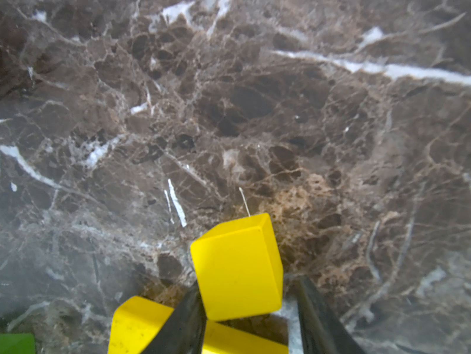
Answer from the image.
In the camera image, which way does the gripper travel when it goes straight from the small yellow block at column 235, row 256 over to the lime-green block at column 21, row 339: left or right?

left

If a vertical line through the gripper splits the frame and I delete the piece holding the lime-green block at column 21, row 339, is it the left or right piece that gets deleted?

left

